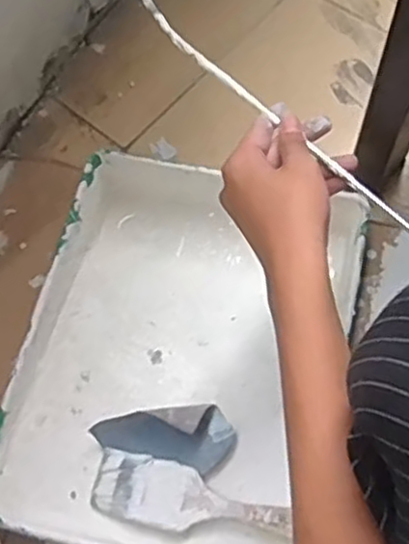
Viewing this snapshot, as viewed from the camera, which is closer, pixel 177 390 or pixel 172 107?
pixel 177 390

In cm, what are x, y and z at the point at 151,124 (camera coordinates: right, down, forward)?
(-6.1, -17.4, 82.7)

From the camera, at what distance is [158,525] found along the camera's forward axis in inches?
23.44

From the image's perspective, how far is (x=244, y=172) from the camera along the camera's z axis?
17.86 inches

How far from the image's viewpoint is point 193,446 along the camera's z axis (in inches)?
24.93

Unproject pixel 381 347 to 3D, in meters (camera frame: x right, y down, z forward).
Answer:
(0.076, 0.031, 0.309)

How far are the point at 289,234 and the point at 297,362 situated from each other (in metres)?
0.077

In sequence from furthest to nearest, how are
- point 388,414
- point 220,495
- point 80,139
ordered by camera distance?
1. point 80,139
2. point 220,495
3. point 388,414

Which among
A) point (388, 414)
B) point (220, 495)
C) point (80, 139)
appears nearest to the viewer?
point (388, 414)

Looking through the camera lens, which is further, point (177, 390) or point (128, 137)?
point (128, 137)

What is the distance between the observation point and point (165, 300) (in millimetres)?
703

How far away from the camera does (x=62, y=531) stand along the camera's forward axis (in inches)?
23.84

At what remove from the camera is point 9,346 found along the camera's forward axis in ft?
2.353

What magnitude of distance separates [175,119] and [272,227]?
1.423 ft

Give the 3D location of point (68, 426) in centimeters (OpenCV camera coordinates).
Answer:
(-11.8, 13.3, 64.8)

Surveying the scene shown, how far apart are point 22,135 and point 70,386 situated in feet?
1.045

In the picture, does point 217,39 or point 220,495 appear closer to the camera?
point 220,495

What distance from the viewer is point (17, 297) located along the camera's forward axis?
73.5 centimetres

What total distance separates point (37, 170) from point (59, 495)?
0.355 m

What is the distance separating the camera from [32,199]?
78.6cm

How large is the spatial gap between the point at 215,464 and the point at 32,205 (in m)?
0.346

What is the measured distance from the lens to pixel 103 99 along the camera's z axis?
84.1 centimetres

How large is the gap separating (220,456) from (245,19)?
0.548 meters
